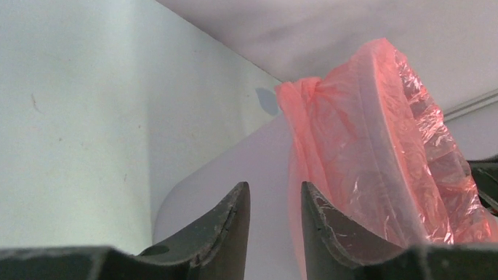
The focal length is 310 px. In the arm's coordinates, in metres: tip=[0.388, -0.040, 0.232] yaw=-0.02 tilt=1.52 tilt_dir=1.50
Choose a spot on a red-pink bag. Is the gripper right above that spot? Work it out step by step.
Red-pink bag: at (382, 127)
Spot straight below the gripper: (88, 270)
Gap right in the picture ~ 0.041 m
Gap up in the picture ~ 0.038 m
Picture right, in the arm's axes = (cos(yaw), sin(yaw)) = (cos(-0.02), sin(-0.02)) = (1.000, -0.020)
Picture up, in the arm's axes = (-sin(yaw), cos(yaw)) = (0.020, 1.000)
Move = gap right * picture right + gap up * picture up = 0.041 * (1.000, -0.020) + 0.038 * (0.020, 1.000) = (0.042, 0.037) m
Goal = tip + move = (0.388, -0.040) + (0.042, 0.037) = (0.430, -0.003) m
Length of the move = sqrt(0.042**2 + 0.037**2) = 0.056 m
Lined up (within 0.02 m)? 0.056 >= 0.02, so no
